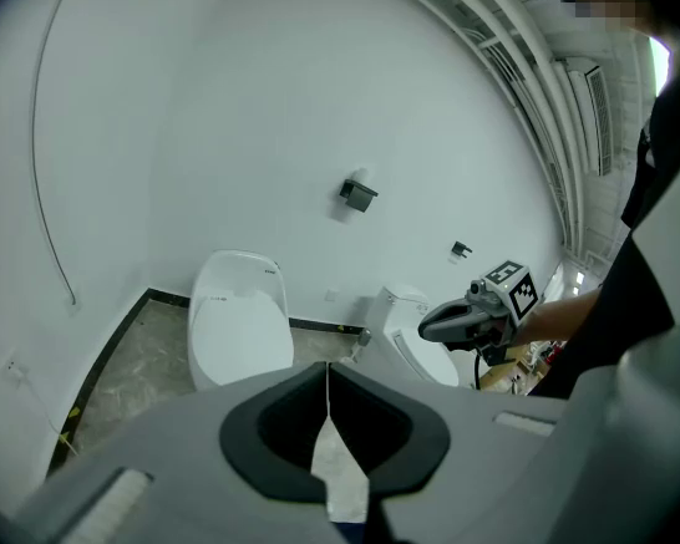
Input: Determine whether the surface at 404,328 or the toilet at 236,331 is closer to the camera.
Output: the toilet at 236,331
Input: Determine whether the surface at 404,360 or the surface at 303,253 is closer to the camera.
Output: the surface at 404,360
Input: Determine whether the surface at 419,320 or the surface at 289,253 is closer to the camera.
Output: the surface at 289,253
